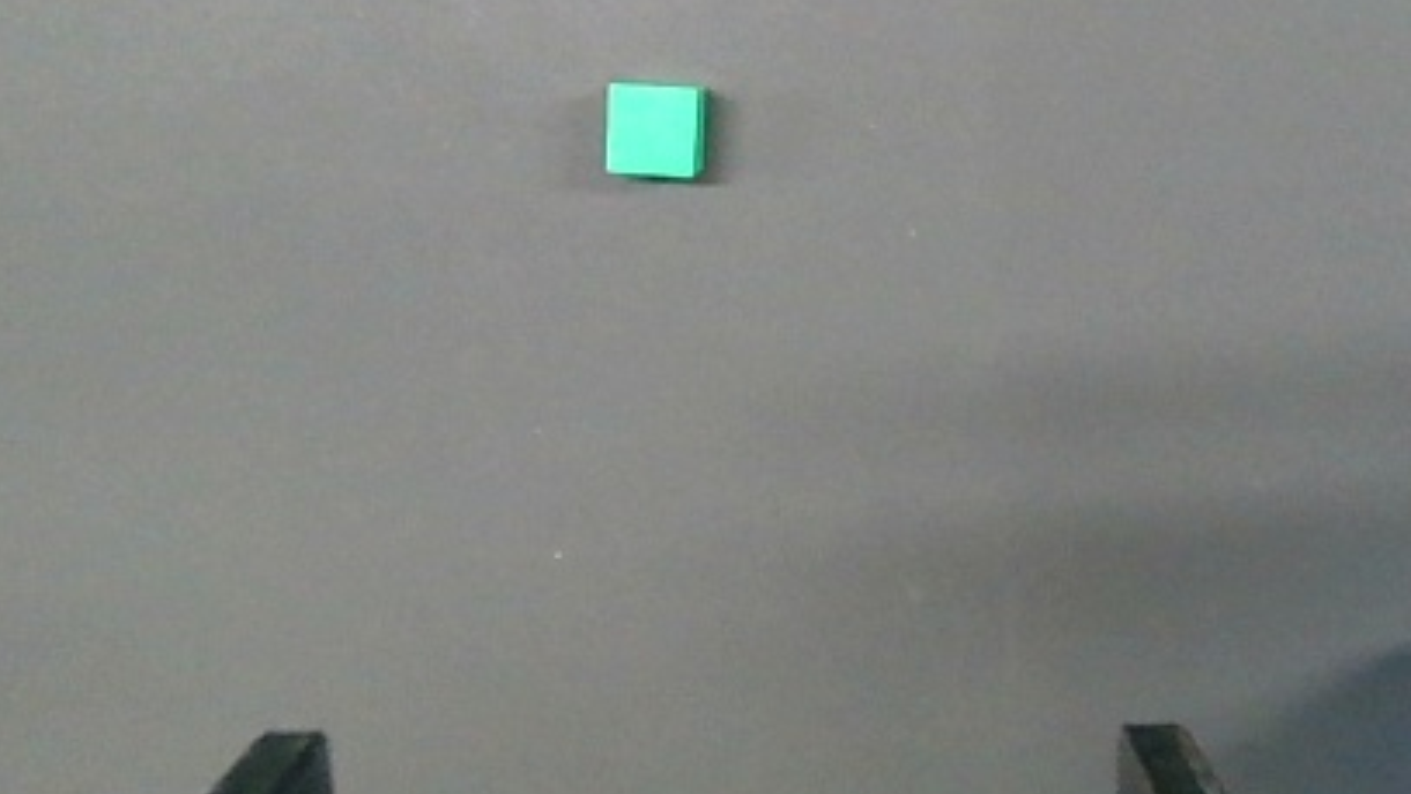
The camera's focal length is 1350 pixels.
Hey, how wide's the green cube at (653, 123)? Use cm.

~4.0 centimeters

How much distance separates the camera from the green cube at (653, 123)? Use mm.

~544 millimeters

